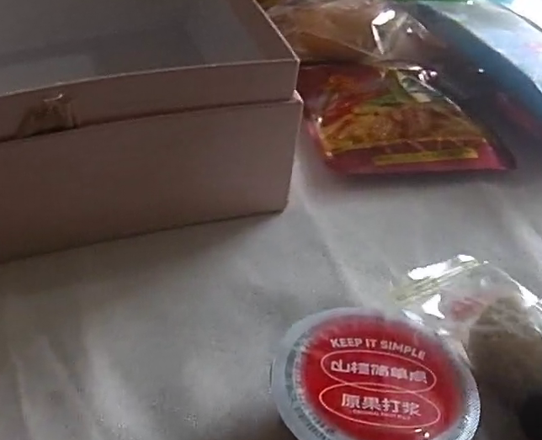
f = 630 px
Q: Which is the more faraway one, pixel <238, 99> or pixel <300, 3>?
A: pixel <300, 3>
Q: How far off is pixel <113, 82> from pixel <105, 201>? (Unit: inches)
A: 1.9 in
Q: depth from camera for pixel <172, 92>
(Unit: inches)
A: 8.5 in
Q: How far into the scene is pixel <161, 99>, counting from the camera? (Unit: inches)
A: 8.5 in
